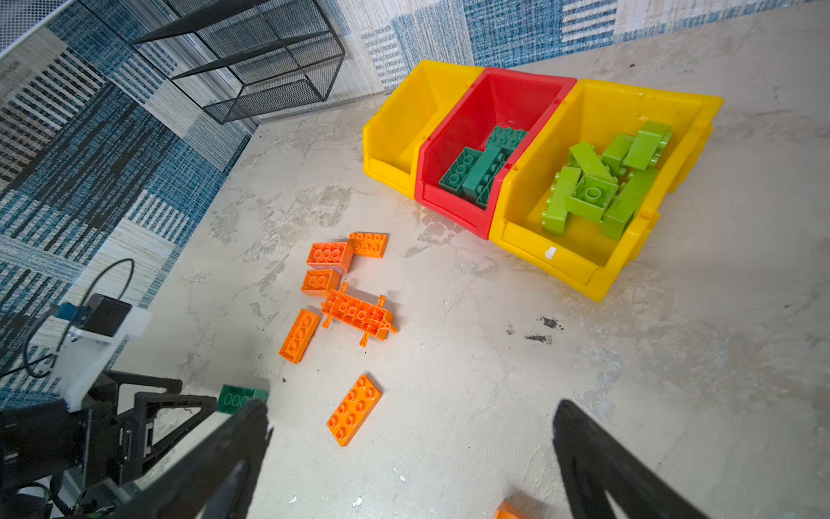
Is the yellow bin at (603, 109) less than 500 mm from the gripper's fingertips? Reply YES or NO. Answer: YES
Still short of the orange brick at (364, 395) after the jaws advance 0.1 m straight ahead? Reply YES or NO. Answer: YES
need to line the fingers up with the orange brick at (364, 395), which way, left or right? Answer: left
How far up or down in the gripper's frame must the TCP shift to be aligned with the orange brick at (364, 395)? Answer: down 183 mm
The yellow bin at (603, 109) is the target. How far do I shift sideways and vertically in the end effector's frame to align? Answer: right 206 mm / up 78 mm
